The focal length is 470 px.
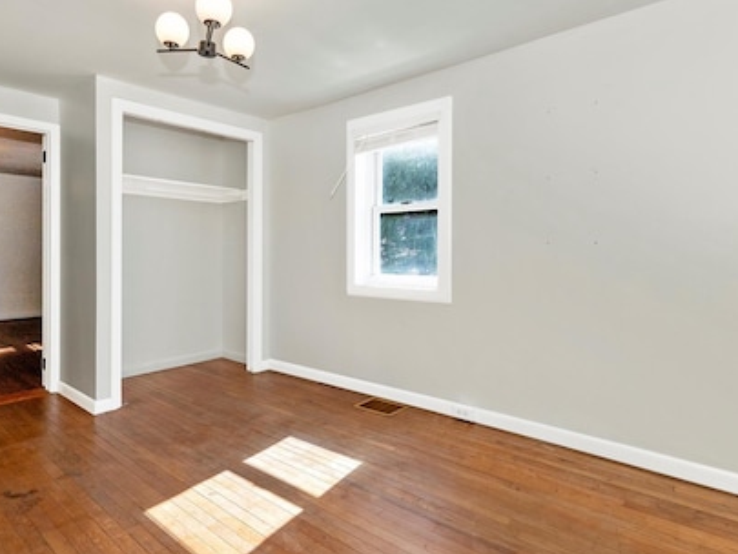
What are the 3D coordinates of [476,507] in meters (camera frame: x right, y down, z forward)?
(0.50, 1.12, 2.52)

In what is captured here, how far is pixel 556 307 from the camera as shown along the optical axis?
3269mm

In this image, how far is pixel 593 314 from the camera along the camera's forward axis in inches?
124

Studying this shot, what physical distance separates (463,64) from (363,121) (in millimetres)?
941

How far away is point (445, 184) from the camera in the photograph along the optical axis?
363 centimetres

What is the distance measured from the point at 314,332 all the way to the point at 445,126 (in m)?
2.20

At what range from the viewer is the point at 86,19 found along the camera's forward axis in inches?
94.7

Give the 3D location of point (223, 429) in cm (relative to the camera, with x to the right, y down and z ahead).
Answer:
(-106, 107, 327)

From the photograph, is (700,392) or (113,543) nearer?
(113,543)

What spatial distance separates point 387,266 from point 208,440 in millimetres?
2039

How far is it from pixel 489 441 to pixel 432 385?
2.08 ft

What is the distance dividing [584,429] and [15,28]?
14.1 feet

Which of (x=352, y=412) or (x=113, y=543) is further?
(x=352, y=412)

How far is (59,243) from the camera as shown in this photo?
3771 mm

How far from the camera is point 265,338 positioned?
4826 mm

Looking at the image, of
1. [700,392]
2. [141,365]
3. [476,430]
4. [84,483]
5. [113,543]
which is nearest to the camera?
[113,543]

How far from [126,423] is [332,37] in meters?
3.03

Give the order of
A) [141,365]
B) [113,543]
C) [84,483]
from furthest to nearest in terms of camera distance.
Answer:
[141,365], [84,483], [113,543]

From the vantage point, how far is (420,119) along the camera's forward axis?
148 inches

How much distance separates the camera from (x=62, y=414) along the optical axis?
335cm

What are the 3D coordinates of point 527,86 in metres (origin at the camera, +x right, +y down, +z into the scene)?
(1.03, -1.29, 3.27)

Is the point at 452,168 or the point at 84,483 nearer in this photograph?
the point at 84,483

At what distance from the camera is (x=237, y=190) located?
4948 millimetres
